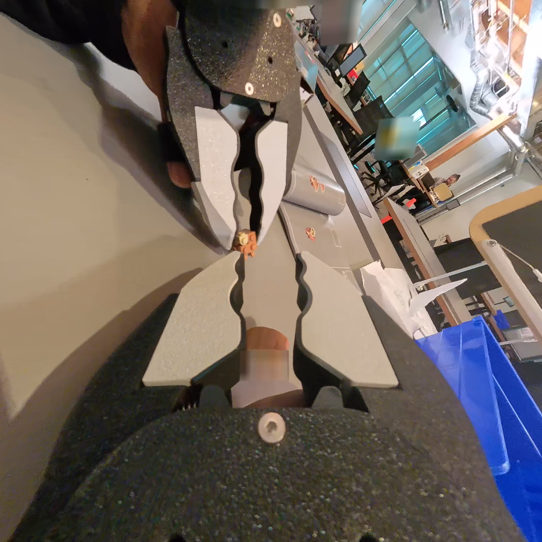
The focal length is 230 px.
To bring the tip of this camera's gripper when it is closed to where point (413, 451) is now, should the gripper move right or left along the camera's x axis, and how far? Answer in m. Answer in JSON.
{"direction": "right", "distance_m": 0.029}

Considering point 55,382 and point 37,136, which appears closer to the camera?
point 55,382

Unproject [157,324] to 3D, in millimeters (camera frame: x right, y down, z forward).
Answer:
(-40, 19, 79)

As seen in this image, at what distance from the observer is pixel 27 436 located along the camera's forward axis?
0.281 ft

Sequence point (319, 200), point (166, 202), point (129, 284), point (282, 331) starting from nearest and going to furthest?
point (129, 284) → point (166, 202) → point (282, 331) → point (319, 200)

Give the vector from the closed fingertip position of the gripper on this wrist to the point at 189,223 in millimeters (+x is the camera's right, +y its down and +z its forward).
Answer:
(-64, -28, 36)

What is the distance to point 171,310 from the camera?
85 millimetres

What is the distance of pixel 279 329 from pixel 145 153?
7.06 inches

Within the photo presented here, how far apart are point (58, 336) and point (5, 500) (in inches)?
2.17

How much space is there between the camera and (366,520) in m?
0.038

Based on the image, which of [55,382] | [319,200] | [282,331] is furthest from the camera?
[319,200]

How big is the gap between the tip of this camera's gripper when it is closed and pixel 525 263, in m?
0.507

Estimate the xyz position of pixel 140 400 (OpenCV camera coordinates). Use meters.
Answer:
(-0.033, 0.033, 0.058)

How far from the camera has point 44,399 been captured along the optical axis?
0.303ft

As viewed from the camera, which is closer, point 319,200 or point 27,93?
point 27,93

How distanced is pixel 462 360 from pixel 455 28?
8.065m

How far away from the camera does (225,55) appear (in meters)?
0.126

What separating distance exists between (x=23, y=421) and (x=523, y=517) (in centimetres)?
47.5

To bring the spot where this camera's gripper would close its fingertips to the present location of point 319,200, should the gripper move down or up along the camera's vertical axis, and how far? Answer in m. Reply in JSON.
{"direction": "up", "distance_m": 0.086}

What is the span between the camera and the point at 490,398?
0.552ft

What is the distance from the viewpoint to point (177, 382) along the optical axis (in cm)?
6.2

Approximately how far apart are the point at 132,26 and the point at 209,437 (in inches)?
8.24

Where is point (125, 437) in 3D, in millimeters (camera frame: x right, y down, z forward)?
(-33, 37, 51)

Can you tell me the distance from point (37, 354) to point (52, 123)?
5.54 inches

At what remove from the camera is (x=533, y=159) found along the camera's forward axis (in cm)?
498.5

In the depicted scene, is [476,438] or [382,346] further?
[382,346]

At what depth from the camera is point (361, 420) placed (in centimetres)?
5.1
